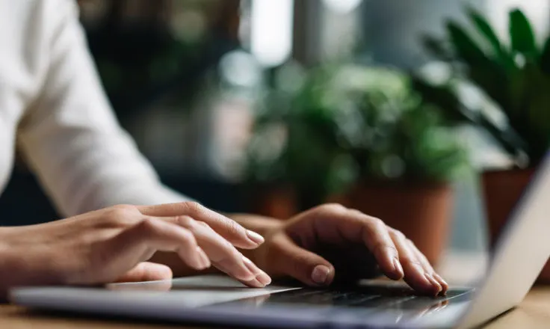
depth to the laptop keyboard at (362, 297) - 86.7 cm
